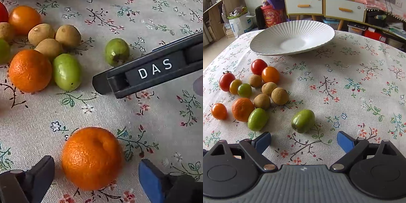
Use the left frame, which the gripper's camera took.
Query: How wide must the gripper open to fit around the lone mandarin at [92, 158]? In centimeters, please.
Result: 3.9 cm
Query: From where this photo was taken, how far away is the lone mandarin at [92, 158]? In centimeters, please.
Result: 13.1 cm
